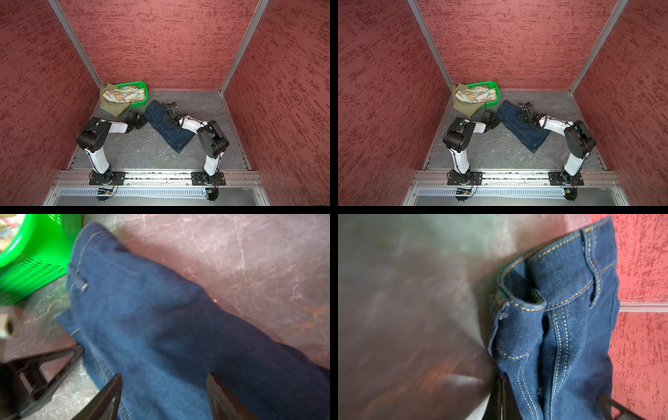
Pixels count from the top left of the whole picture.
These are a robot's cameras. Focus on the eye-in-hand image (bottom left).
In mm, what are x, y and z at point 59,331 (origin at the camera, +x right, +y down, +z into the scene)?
(-216, 35, 242)

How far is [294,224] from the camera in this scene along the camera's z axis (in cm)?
13.2

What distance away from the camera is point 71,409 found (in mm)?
201

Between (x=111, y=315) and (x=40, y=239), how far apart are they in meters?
0.156

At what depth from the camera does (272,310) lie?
0.127m

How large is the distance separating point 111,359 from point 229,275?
18.7 centimetres

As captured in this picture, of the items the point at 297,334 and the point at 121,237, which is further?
the point at 121,237

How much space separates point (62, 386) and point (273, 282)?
36.0 centimetres

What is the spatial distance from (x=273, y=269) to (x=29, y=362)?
32.9cm

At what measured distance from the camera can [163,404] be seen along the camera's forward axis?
134 millimetres

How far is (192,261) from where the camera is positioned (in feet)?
0.545

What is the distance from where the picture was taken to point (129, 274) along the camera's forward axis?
14.7cm

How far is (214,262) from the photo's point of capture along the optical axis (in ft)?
0.510

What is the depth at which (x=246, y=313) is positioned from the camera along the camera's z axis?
0.442ft

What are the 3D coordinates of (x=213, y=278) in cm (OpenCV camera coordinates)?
(6.6, -4.4, 15.3)

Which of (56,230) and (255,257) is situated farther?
(56,230)

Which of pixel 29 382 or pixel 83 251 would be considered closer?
pixel 29 382
